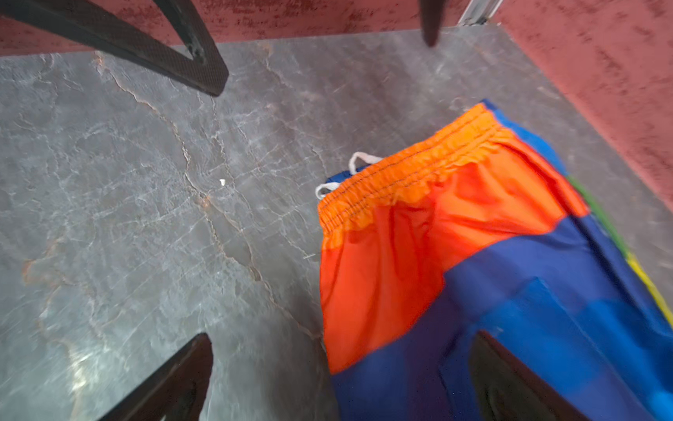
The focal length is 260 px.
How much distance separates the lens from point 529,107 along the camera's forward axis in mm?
353

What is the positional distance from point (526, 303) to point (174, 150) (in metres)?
0.294

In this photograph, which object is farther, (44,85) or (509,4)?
(509,4)

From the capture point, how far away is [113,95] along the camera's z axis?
0.713ft

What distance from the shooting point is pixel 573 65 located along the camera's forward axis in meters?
0.392

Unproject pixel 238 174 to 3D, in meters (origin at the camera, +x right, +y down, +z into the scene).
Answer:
(-0.080, -0.028, 0.215)

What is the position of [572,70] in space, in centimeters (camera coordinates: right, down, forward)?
(36.1, -20.1, 39.4)

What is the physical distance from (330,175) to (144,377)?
175 mm

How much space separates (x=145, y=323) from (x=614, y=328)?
0.318 metres

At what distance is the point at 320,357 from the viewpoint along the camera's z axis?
176 mm

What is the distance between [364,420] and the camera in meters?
0.134

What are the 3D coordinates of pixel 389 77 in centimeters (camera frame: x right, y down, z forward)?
(6.4, -14.9, 31.1)

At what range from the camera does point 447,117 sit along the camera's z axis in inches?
12.00

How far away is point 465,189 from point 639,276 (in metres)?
0.129

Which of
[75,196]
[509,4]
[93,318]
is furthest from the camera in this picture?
[509,4]

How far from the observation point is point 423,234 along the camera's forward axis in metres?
0.206

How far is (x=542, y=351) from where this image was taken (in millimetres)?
189

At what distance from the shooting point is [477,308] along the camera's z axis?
0.652 feet

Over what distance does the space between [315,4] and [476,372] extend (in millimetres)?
413

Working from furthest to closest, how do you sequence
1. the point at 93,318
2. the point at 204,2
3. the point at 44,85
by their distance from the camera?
the point at 204,2 → the point at 44,85 → the point at 93,318

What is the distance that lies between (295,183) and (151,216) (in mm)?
106

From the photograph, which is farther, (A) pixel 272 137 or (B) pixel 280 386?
(A) pixel 272 137

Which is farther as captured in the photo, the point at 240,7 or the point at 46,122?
the point at 240,7
